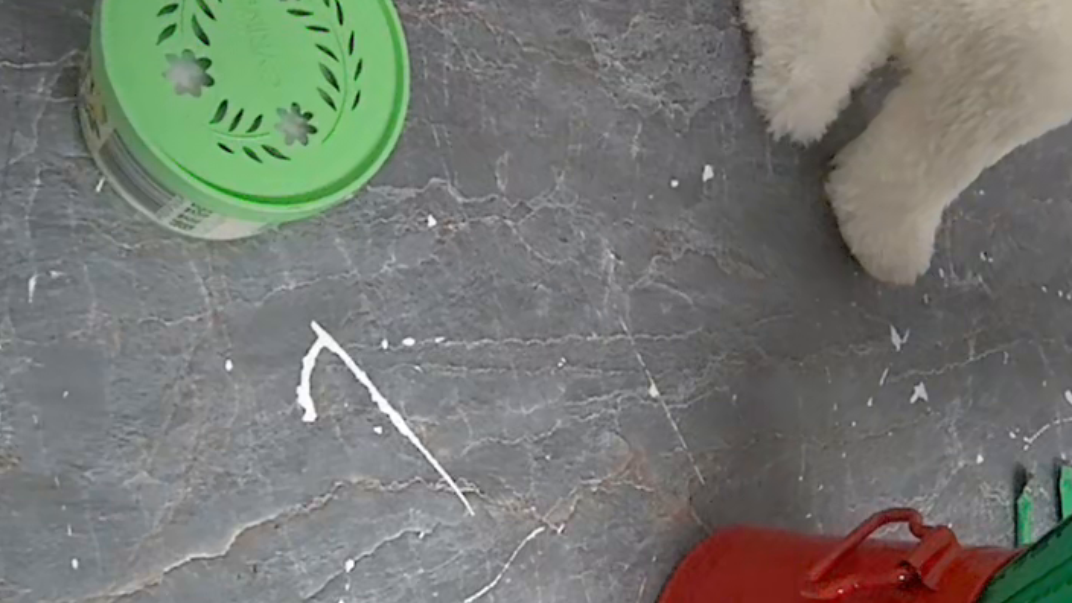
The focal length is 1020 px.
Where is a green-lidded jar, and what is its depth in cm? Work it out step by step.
Pixel: (248, 38)
Edges: (93, 39), (407, 100)
Size in the image = sqrt((407 - 93)^2 + (100 - 39)^2) = 320 px
Physical size ≈ 6.7 cm
Distance from the camera = focal length * physical size / size in the image = 1020 * 6.7 / 320 = 21.4 cm
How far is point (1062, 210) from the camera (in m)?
0.49
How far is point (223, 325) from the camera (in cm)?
26.2
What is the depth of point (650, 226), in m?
0.34
